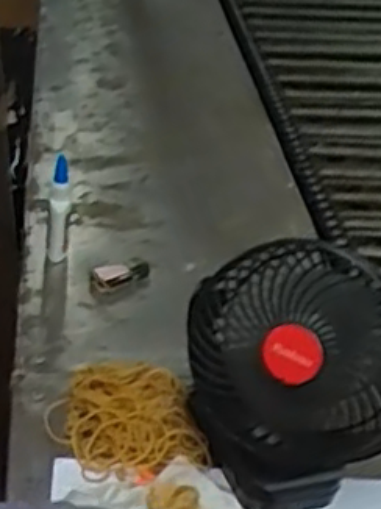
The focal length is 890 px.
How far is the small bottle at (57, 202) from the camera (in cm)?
85.4
